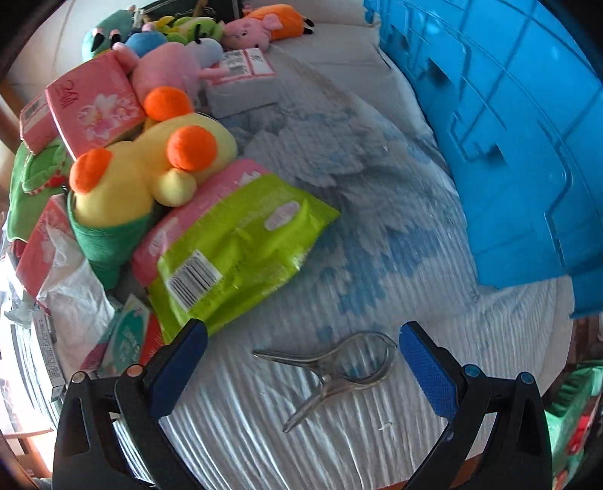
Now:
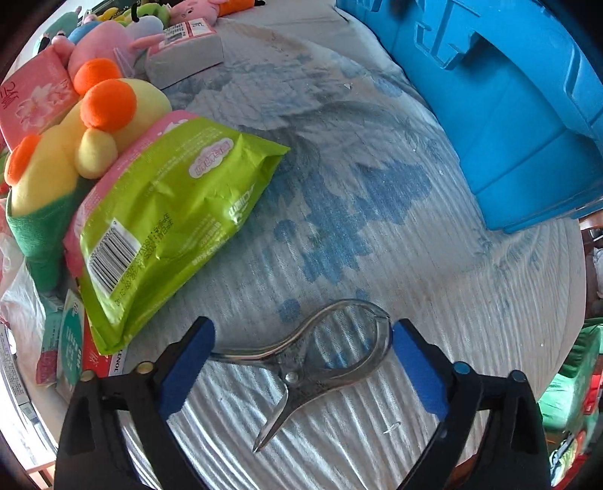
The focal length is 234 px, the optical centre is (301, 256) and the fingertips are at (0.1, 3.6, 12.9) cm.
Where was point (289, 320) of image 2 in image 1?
[324, 340]
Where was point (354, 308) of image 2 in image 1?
[370, 337]
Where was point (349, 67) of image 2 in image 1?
[389, 130]
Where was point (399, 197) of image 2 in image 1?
[413, 256]
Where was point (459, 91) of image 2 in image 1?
[478, 169]
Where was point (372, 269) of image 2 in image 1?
[386, 309]
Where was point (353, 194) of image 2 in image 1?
[379, 251]
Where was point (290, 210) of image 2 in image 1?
[332, 259]
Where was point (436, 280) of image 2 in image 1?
[431, 322]
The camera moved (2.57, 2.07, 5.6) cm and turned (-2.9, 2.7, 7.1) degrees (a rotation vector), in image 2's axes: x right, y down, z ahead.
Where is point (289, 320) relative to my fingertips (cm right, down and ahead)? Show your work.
Same point in image 1: (324, 340)
Lens distortion: small
Corrected for the turn = (324, 340) rotated by (2.9, -2.7, -7.1) degrees = (322, 324)
Disparity in x = 322 - 289 = 33 px
Pixels from centre = 322 - 301 = 21 px
Depth = (focal length * move right - pixels from centre * move ahead) / disparity = (234 * 2.57 - 21 * 5.6) / 33 = (601.38 - 117.6) / 33 = 483.78 / 33 = 14.7 cm
Right of the camera = (x - centre x) * depth / focal length = (289 - 301) * 14.7 / 234 = -0.8 cm
Down from the camera = (y - centre y) * depth / focal length = (320 - 256) * 14.7 / 234 = 4.0 cm
From the fingertips = (right, down, depth) - fingertips = (-0.8, 4.0, 14.7) - (0.1, 3.6, 12.9) = (-0.9, 0.4, 1.8) cm
If I closed now, would that point be between the fingertips? no
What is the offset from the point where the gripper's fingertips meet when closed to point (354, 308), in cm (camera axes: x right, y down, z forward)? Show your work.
Same point in image 1: (370, 337)
Lens distortion: too large to triangulate
Estimated depth ≈ 13.8 cm
Right of the camera ≈ 3.3 cm
Down from the camera ≈ 3.2 cm
From the fingertips = (right, down, depth) - fingertips = (3.3, 3.2, 13.8) - (0.1, 3.6, 12.9) = (3.2, -0.4, 0.9) cm
If I closed now, would that point be between the fingertips? maybe
